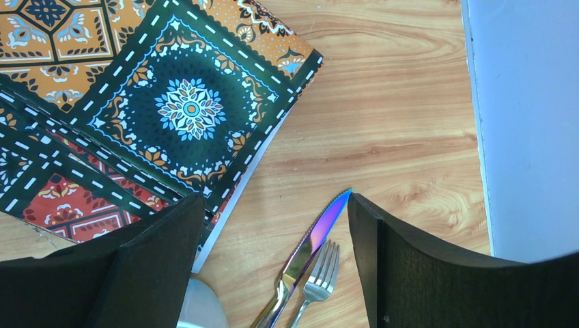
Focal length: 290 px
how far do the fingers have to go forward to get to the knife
1.1 in
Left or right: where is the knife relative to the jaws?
Right
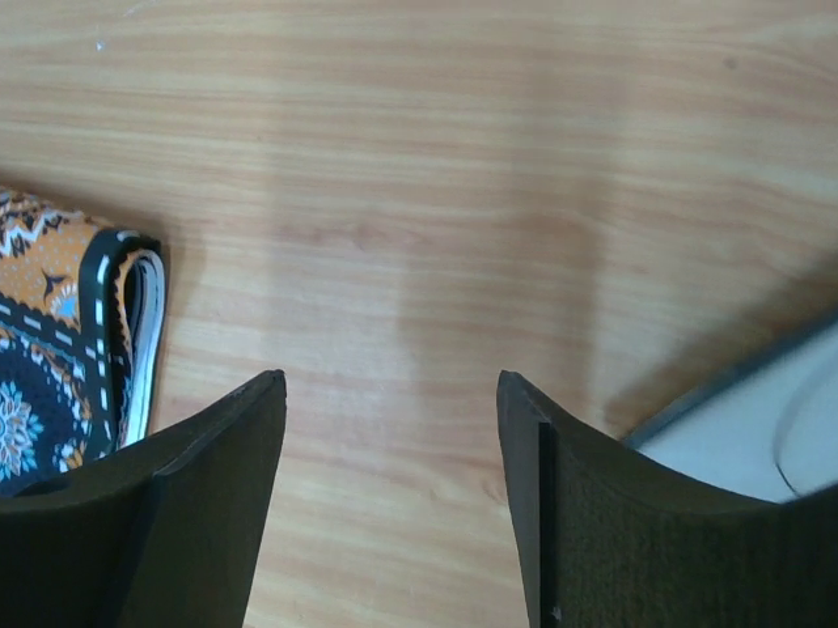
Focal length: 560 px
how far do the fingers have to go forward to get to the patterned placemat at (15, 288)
2.4 in
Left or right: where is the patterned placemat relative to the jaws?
Left
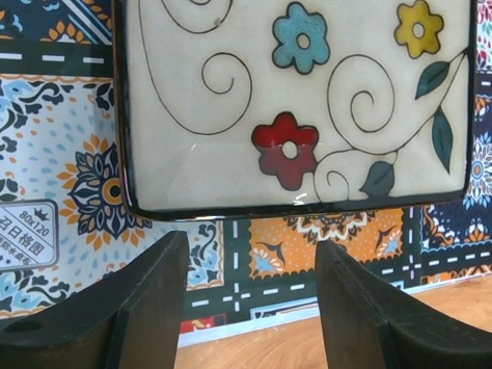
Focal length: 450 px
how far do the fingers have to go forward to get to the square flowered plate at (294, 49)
4.8 in
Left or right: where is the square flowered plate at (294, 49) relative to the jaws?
Right
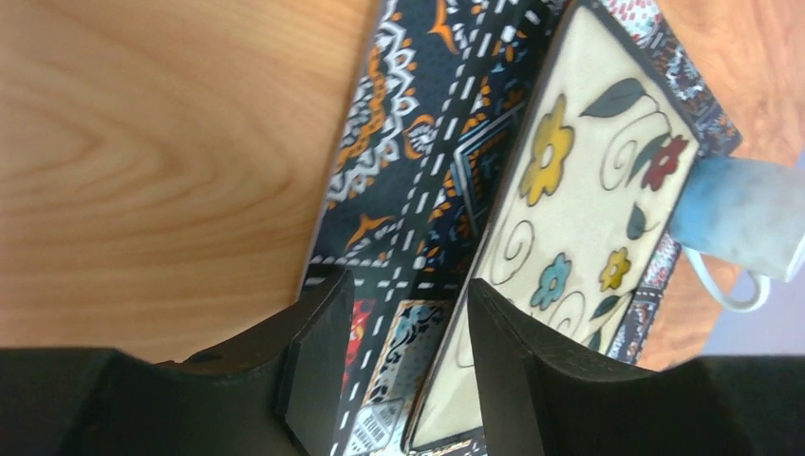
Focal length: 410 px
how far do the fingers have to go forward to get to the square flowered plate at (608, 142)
3.8 in
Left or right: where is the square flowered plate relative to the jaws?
Right
